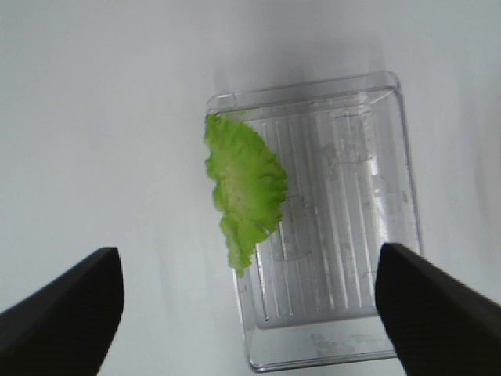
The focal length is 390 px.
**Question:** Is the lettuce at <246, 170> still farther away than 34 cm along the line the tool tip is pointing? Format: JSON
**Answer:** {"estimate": false}

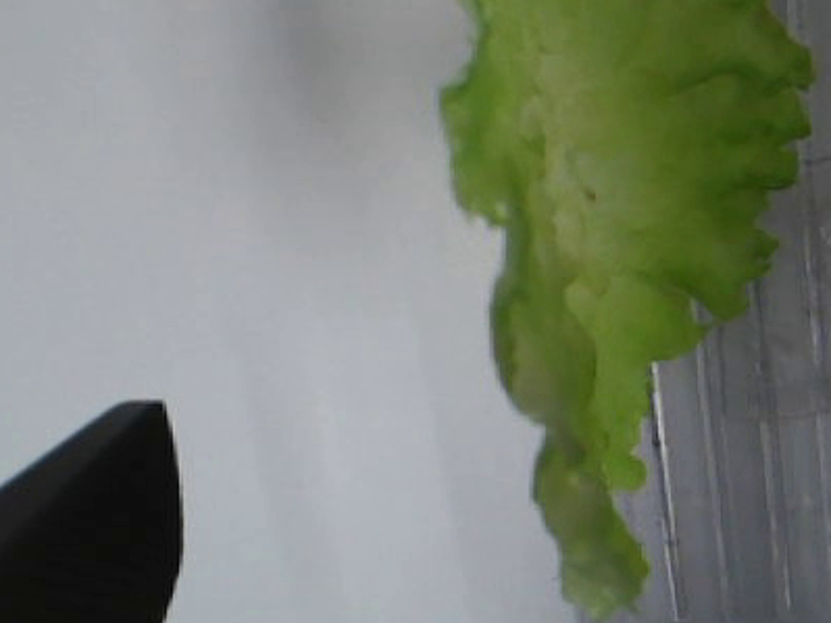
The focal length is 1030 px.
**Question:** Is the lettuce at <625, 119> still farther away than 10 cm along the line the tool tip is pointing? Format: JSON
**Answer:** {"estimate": false}

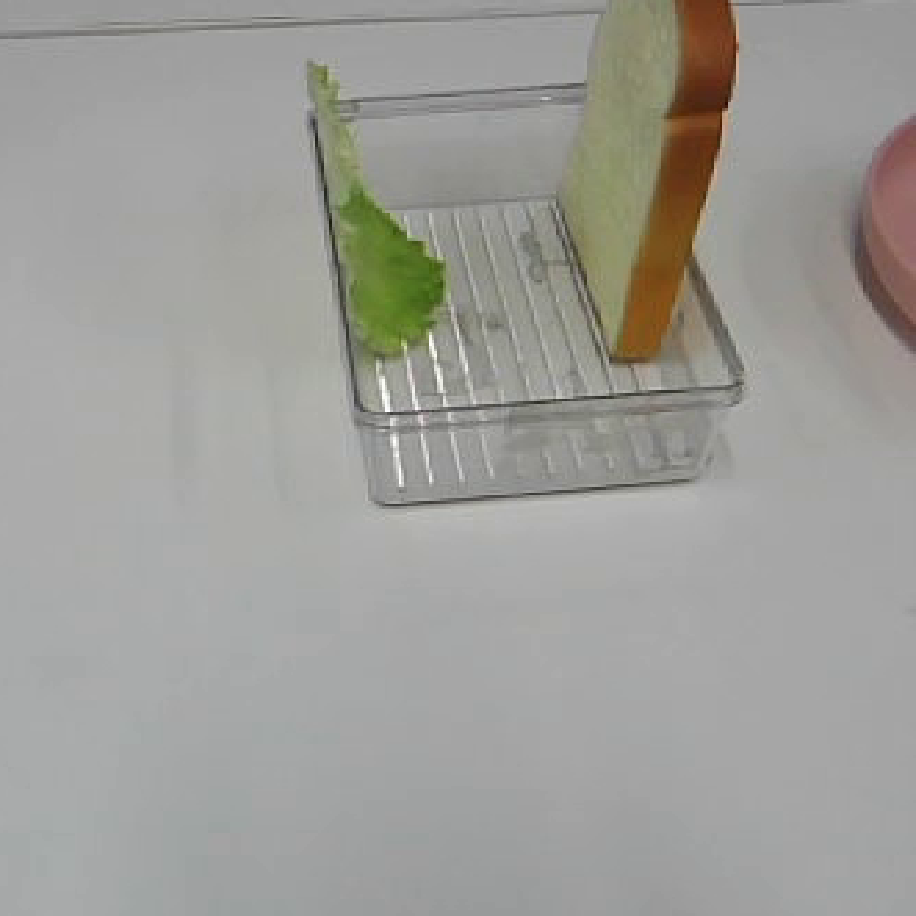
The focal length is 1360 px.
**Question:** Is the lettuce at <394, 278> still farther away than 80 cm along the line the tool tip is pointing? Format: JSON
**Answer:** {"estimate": false}

